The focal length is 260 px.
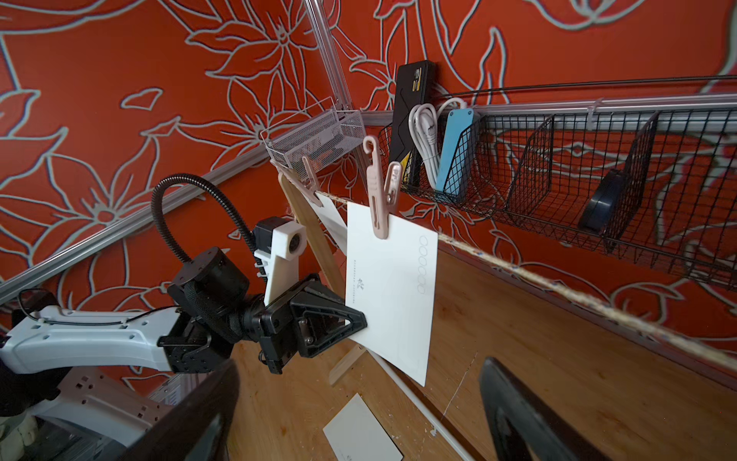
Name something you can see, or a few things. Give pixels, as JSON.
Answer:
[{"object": "string", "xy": [518, 272]}]

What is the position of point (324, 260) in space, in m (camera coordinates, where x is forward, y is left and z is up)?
(0.440, 0.061, -0.057)

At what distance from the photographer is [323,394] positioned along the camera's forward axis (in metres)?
0.581

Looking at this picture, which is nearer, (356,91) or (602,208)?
(602,208)

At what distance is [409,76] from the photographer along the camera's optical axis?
544mm

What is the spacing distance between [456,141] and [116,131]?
725 millimetres

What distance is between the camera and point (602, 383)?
17.39 inches

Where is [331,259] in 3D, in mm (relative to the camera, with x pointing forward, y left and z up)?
(441, 50, -56)

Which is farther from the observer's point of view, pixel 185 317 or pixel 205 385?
pixel 185 317

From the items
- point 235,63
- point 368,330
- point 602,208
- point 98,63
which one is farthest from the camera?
point 235,63

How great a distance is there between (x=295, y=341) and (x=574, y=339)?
0.546 metres

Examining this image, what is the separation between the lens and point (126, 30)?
53.7 cm

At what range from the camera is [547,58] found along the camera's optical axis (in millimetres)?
387

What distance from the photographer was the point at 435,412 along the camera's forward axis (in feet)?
1.598

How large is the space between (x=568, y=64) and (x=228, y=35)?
717mm

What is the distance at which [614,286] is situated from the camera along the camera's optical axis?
48.5 centimetres

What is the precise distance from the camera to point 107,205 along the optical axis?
59.5 centimetres

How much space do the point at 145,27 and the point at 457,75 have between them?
0.667 metres
